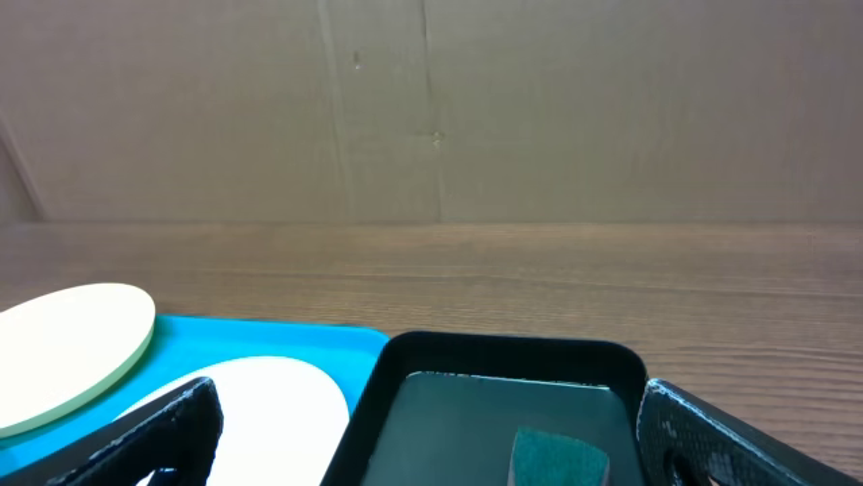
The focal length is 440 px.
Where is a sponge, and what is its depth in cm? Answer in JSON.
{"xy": [553, 461], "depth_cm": 25.0}
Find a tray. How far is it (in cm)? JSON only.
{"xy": [196, 342], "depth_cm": 43.8}
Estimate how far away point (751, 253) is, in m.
0.488
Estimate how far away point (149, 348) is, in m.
0.434
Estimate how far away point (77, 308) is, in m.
0.466
